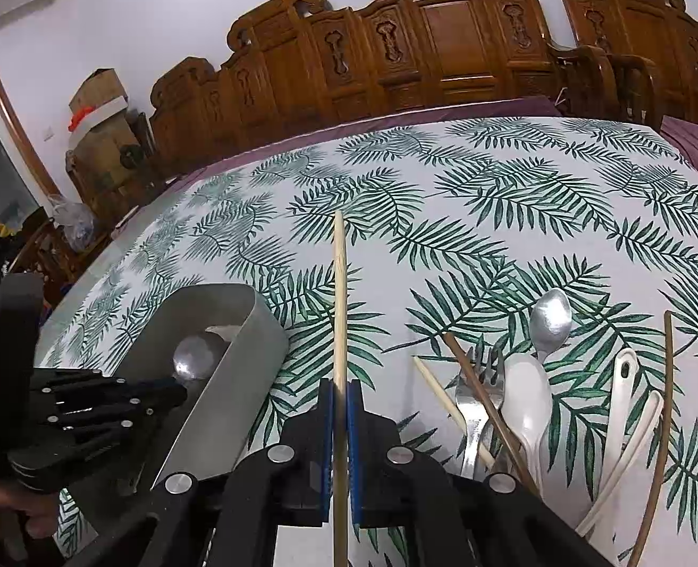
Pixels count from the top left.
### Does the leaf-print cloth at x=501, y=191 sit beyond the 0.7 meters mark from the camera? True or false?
False

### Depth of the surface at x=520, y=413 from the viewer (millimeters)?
I'd estimate 141 millimeters.

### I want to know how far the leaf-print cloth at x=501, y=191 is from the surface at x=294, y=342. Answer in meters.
Best guess: 0.264 meters.

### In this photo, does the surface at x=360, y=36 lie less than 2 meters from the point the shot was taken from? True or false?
True

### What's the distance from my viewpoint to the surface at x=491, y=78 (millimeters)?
913 millimeters.

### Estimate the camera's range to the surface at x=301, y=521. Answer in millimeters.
Its depth is about 61 millimeters.

